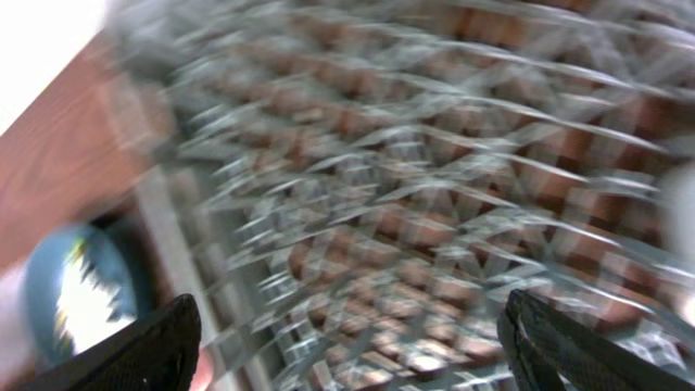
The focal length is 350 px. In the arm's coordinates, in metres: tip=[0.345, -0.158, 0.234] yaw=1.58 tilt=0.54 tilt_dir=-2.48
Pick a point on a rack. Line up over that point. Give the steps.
Rack: at (413, 218)
Where the gripper would land: (435, 231)
Offset right in the image ≈ -0.020 m
Offset up in the image ≈ 0.011 m
Image right, in the arm's axes = (cos(yaw), sin(yaw)) = (cos(1.58), sin(1.58)) = (-0.009, 1.000)
Image up, in the arm's axes = (-sin(yaw), cos(yaw)) = (-1.000, -0.009)
Move = offset right × image right + offset up × image up = -0.020 × (-0.009, 1.000) + 0.011 × (-1.000, -0.009) = (-0.011, -0.020) m
New position = tip + move = (0.345, -0.158) + (-0.011, -0.020) = (0.334, -0.178) m
Length of the move = √((-0.011)² + (-0.020)²) = 0.023 m
Already lined up (within 0.02 m)? 0.023 ≥ 0.02, so no
